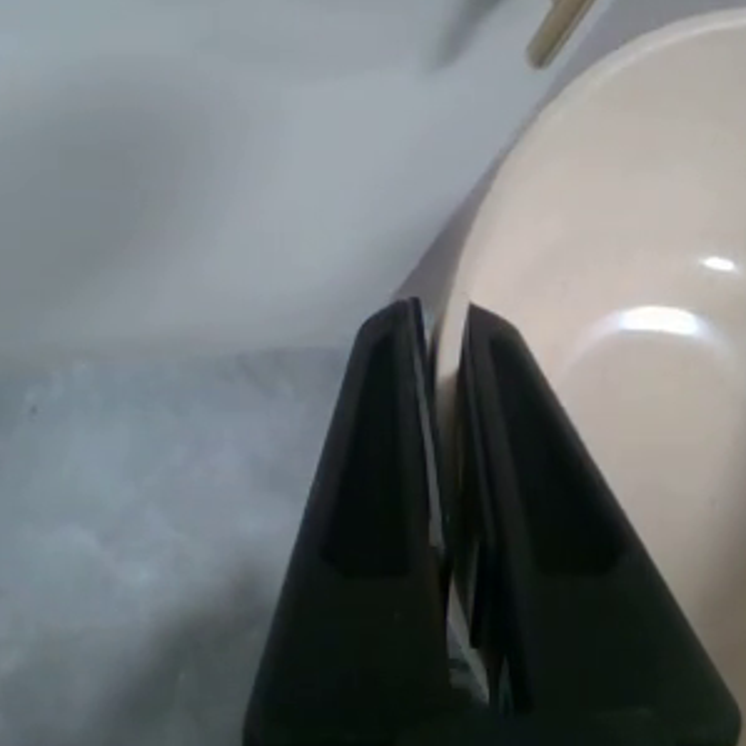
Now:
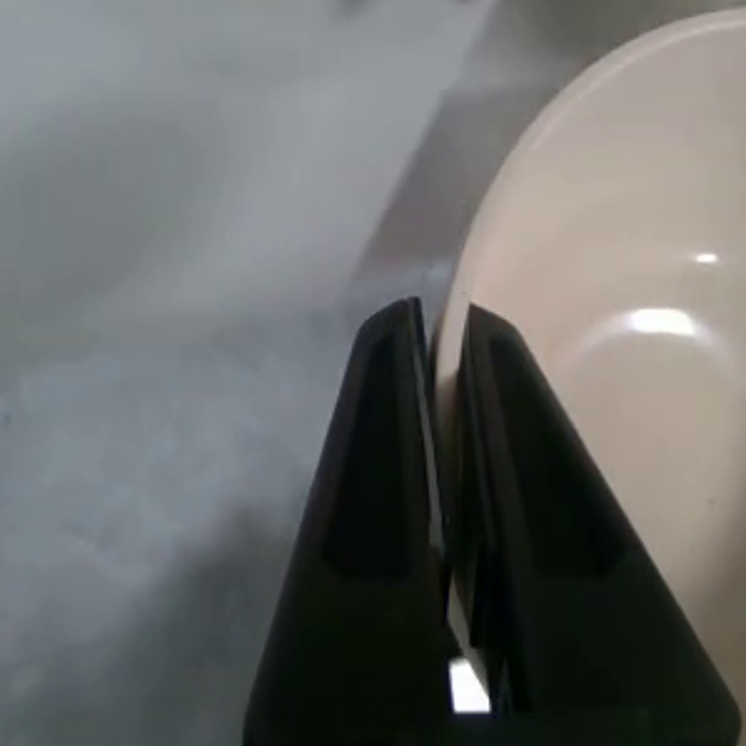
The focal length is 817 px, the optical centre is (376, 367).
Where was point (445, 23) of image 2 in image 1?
[513, 89]
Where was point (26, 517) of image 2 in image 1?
[38, 503]
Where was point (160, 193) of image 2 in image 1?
[247, 200]
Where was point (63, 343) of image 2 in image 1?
[114, 336]
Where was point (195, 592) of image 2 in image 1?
[186, 599]
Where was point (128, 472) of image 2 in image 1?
[140, 475]
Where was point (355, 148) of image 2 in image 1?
[416, 188]
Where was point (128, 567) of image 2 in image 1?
[126, 565]
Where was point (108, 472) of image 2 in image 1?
[121, 473]
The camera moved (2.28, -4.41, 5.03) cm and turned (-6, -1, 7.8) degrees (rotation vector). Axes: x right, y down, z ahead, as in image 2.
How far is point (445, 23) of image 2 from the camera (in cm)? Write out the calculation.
Same point in image 1: (513, 89)
Lens distortion: small
Without the rotation = (513, 89) rotated by (6, 1, -7.8) degrees = (487, -29)
Disparity in y = -29 - 23 = -52 px
Pixels from centre = -29 - 367 = -396 px
Depth = (focal length × move down - pixels from centre × move ahead) / disparity = (817 × (-4.41) - (-396) × 5.03) / (-52) = (-3602.97 - (-1991.88)) / (-52) = -1611.09 / (-52) = 31.0 cm
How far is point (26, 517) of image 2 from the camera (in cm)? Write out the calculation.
Same point in image 1: (38, 503)
Lens distortion: small
Without the rotation = (38, 503) rotated by (6, 1, -7.8) degrees = (75, 458)
Disparity in y = 458 - 517 = -59 px
Pixels from centre = 458 - 367 = 91 px
Depth = (focal length × move down - pixels from centre × move ahead) / disparity = (817 × (-4.41) - 91 × 5.03) / (-59) = (-3602.97 - 457.73) / (-59) = -4060.7 / (-59) = 68.8 cm
